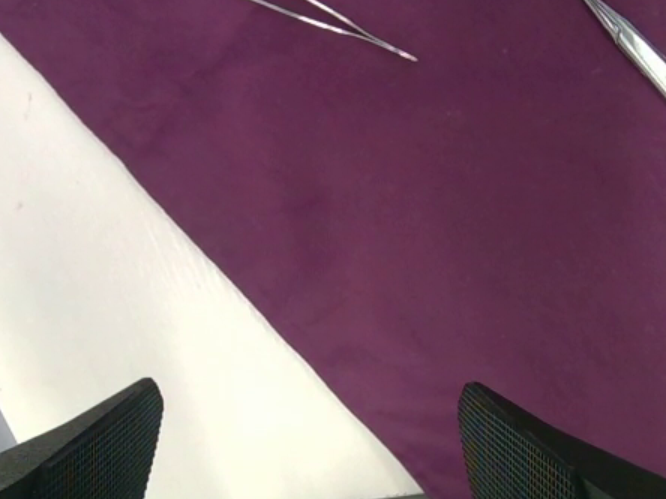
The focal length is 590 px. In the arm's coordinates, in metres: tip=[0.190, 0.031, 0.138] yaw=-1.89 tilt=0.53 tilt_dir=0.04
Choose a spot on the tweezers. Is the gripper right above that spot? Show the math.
Tweezers: at (354, 30)
Spot straight below the gripper: (367, 255)
Error right in the image ≈ -0.009 m
Error up in the image ≈ 0.093 m
Image right, in the arm's axes = (cos(yaw), sin(yaw)) = (cos(-1.89), sin(-1.89)) = (-0.314, -0.949)
Image up, in the arm's axes = (-sin(yaw), cos(yaw)) = (0.949, -0.314)
Move = error right × image right + error up × image up = -0.009 × (-0.314, -0.949) + 0.093 × (0.949, -0.314) = (0.091, -0.021) m
New position = tip + move = (0.190, 0.031) + (0.091, -0.021) = (0.281, 0.010) m
Distance to move = √(0.091² + (-0.021)²) = 0.093 m
Lined up (within 0.02 m)? 0.093 ≥ 0.02, so no
